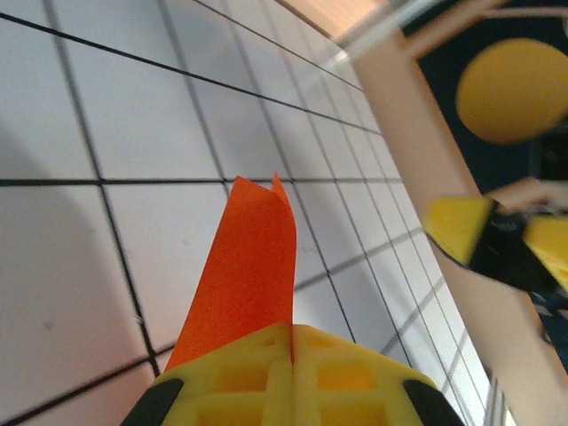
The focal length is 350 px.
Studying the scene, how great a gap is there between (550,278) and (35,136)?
0.339 m

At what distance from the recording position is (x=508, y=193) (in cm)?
63.4

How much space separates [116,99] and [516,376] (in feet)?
2.574

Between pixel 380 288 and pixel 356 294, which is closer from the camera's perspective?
pixel 356 294

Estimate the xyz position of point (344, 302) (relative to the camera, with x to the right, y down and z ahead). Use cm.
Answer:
(6.2, 8.7, 35.0)

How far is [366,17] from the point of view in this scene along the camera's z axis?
71.8 cm

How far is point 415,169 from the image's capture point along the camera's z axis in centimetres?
71.5

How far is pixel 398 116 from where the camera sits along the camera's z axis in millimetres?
726

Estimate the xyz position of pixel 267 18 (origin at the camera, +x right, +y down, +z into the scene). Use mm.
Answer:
(-20, -269, 476)

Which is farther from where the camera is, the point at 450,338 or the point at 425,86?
the point at 425,86

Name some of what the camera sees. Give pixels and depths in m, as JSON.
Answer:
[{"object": "white gridded table", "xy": [80, 240], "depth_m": 0.177}]

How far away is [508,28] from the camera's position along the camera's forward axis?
2.040ft

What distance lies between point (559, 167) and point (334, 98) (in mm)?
357

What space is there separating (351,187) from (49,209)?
14.62 inches

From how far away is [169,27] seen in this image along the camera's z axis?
300mm

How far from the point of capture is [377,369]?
0.068m

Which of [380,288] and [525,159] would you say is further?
[525,159]

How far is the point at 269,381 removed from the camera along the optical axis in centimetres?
6.4
